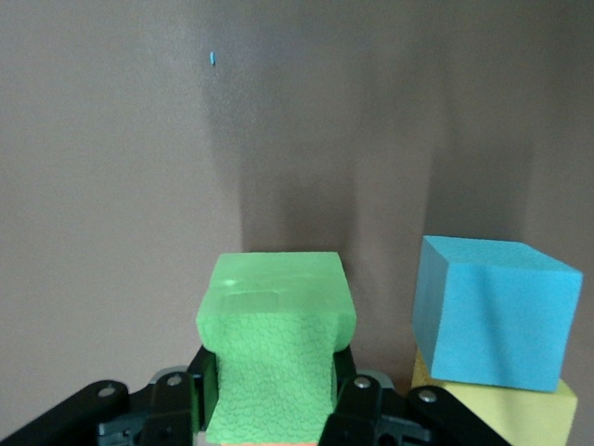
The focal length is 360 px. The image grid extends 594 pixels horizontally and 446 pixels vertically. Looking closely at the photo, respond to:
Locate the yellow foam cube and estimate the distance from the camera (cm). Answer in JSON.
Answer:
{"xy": [505, 414], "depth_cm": 17.6}

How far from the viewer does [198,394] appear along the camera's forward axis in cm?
12.3

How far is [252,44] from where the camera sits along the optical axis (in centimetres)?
19.4

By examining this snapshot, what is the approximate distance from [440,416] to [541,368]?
10.5cm

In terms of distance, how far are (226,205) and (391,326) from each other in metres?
0.129

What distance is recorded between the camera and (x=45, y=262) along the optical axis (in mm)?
219

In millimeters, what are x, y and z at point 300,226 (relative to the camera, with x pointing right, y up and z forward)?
(0, 0, 216)

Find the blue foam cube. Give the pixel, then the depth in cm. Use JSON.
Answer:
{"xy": [497, 310], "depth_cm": 16.5}

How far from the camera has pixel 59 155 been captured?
205mm

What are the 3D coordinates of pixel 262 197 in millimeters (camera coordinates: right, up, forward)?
(-22, 17, 212)

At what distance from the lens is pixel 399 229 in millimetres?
217

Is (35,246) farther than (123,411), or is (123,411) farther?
(35,246)

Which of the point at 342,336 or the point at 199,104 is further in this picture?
the point at 199,104

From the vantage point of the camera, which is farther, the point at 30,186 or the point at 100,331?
the point at 100,331

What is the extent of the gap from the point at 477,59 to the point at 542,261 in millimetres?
113

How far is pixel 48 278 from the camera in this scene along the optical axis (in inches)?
8.70

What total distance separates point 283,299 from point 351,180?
0.314 ft

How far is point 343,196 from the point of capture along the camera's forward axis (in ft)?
0.698

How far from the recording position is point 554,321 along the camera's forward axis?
0.163 meters
